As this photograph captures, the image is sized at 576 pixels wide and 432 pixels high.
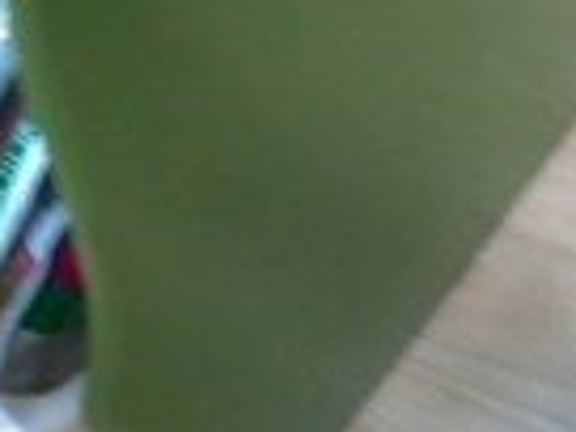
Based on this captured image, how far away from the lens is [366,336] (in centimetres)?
16.1

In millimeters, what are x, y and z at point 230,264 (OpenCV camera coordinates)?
(-7, 6, 115)

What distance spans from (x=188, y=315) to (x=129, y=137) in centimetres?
3.1

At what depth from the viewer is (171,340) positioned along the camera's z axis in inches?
4.40

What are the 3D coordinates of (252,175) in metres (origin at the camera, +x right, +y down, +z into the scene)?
(-0.004, -0.005, 0.110)

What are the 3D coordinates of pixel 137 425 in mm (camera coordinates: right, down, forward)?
(-18, 25, 114)

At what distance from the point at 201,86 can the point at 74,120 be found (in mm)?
17

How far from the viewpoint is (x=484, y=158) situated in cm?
17.1

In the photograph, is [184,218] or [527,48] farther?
[527,48]

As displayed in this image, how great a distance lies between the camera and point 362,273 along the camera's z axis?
148 millimetres

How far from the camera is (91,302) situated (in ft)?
0.315

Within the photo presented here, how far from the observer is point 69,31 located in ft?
0.247

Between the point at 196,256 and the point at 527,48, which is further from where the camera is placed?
the point at 527,48

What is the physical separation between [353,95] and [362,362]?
0.195 feet

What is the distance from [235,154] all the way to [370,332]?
0.214 ft

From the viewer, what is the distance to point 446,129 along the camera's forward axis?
0.151 m

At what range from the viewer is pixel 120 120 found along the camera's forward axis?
8.6 centimetres

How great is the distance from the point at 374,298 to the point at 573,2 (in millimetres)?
70

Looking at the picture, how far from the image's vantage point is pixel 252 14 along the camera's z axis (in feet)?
0.314
